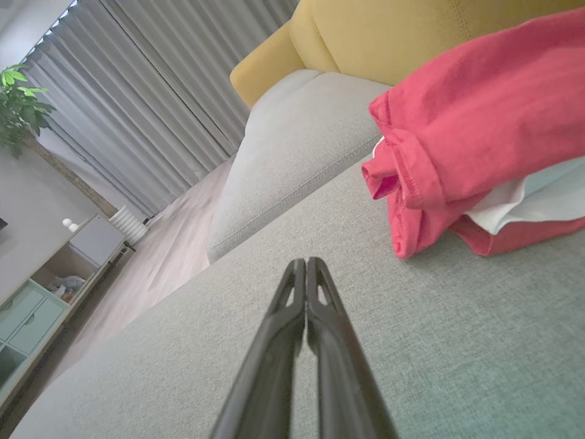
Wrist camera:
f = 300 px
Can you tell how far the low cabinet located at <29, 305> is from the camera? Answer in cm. 190.5 cm
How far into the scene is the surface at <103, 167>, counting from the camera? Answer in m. 3.685 m
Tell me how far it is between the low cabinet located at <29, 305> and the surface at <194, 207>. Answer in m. 1.366 m
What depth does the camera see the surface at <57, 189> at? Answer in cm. 307.5 cm
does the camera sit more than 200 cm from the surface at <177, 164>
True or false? true
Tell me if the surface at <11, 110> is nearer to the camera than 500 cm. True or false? true
